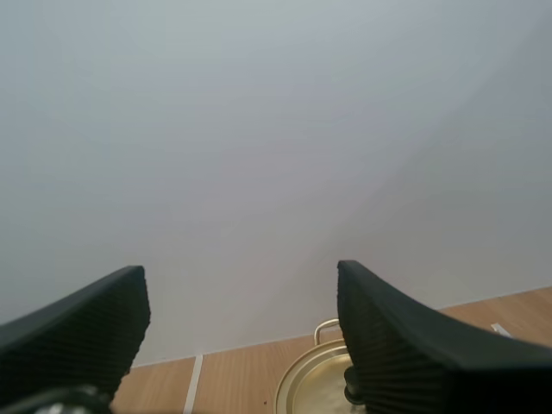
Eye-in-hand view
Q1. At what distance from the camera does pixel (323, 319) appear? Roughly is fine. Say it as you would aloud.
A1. twenty-one inches

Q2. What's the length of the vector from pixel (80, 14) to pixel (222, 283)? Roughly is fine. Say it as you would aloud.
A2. fifteen inches

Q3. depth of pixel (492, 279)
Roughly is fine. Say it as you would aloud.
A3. twenty-one inches

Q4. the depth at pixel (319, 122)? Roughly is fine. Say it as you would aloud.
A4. seventeen inches

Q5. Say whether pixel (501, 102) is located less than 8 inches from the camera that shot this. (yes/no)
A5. no

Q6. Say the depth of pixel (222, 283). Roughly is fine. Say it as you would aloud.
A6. twenty inches

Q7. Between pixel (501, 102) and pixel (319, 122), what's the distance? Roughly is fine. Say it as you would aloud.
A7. ten inches

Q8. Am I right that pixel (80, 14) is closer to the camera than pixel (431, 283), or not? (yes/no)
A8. yes

